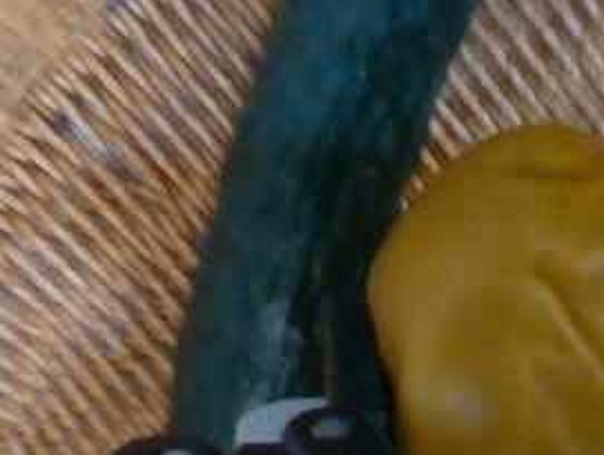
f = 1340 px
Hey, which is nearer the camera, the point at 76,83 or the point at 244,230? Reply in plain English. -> Of the point at 244,230 and the point at 76,83, the one nearer the lens is the point at 244,230.
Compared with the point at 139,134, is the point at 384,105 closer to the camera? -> yes
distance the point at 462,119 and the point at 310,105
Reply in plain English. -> In the real scene, the point at 462,119 and the point at 310,105 are separated by 2.0 inches, point to point.
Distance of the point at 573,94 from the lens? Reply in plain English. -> The image puts the point at 573,94 at a depth of 10.9 inches.
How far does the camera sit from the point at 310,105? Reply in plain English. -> The image puts the point at 310,105 at a depth of 9.5 inches.
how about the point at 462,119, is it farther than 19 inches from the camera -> no
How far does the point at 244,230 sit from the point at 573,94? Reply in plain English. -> The vector from the point at 573,94 to the point at 244,230 has a length of 3.0 inches.
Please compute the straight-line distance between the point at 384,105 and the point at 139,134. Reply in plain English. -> Measured point to point, the point at 384,105 and the point at 139,134 are 3.1 inches apart.
